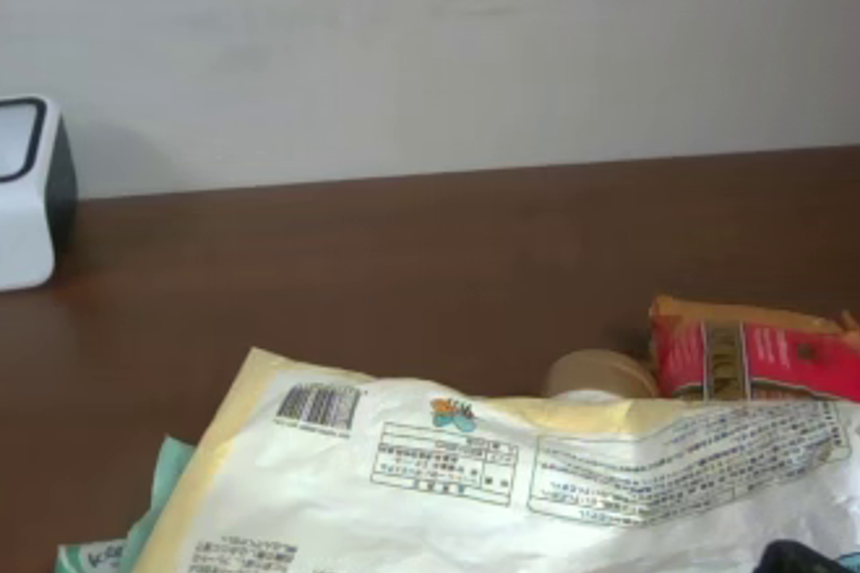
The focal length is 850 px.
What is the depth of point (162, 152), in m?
0.624
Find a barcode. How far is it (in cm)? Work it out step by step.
Pixel: (319, 405)
Edge pixels: (285, 397), (352, 409)
Apparent size = sqrt((352 - 285)^2 + (409 - 397)^2) = 68 px
True size: about 2.2 cm
Depth = focal length * true size / apparent size = 850 * 2.2 / 68 = 27.5 cm
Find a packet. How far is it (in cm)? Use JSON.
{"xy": [446, 566], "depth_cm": 21.7}
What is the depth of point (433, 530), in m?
0.227
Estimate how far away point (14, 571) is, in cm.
32.6
